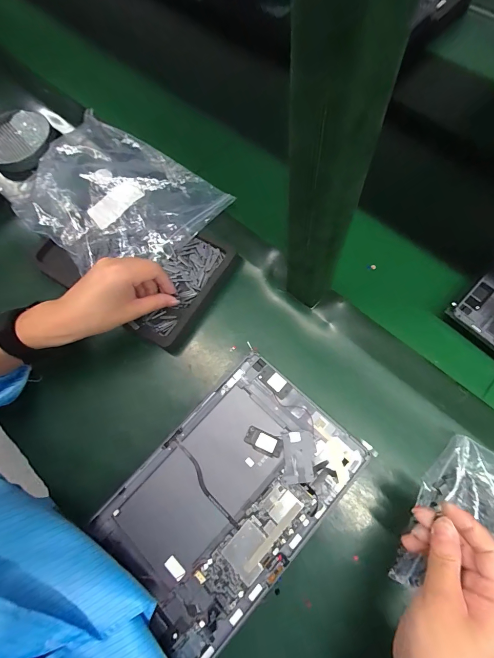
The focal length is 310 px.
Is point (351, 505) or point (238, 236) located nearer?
point (351, 505)

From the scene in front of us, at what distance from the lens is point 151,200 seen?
1.452ft

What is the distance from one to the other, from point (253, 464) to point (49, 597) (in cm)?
18.1

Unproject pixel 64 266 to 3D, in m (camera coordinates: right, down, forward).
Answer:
(-0.240, -0.083, 0.438)

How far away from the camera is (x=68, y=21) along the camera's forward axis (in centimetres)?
77.7

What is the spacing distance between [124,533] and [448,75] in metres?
0.860

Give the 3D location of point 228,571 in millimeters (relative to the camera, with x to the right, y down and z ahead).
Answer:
(-16, 225, 286)

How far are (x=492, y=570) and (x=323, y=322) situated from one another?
259mm

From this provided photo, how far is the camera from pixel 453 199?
75.1 cm

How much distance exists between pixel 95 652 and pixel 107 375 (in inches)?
10.04

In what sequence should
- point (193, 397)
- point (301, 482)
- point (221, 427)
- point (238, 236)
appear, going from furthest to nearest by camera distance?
point (238, 236)
point (193, 397)
point (221, 427)
point (301, 482)

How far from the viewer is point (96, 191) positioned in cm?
45.6

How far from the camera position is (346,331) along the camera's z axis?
0.364 m

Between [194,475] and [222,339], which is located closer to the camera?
[194,475]

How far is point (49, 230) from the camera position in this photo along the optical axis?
42.4 cm

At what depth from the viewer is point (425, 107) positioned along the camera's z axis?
590mm

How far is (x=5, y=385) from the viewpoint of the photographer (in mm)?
364

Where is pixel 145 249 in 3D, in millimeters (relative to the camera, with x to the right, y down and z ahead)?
(-127, -100, 412)

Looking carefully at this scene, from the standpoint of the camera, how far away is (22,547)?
0.245 m

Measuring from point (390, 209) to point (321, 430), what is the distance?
0.704m

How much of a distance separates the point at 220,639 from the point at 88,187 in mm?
538

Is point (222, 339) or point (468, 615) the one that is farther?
point (222, 339)

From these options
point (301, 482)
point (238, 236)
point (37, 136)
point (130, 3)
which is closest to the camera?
point (301, 482)
